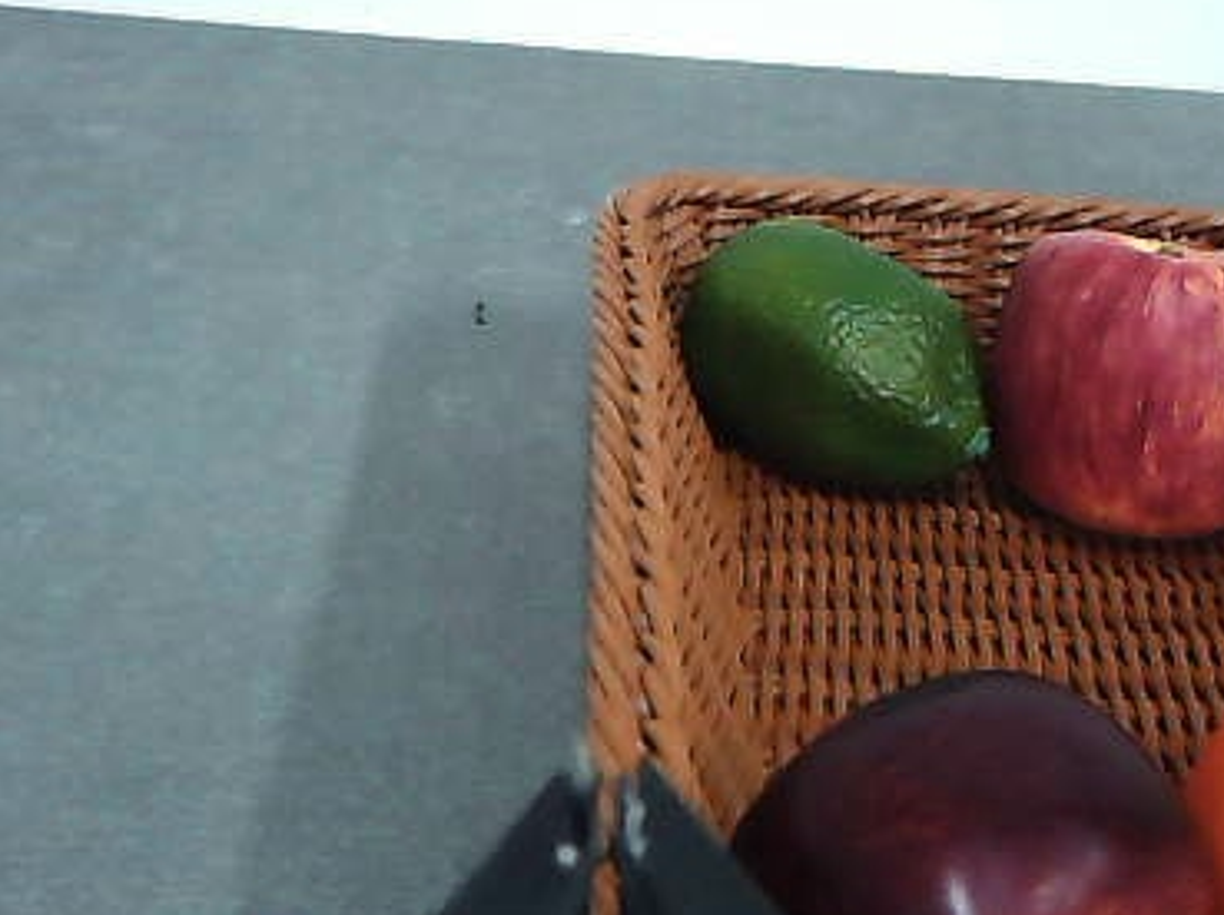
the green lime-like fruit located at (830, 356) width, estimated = 8.1 centimetres
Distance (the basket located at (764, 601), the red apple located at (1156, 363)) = 10.0 centimetres
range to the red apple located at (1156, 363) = 32.9 centimetres
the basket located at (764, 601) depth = 33.5 centimetres
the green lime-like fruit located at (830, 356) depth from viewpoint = 34.9 centimetres
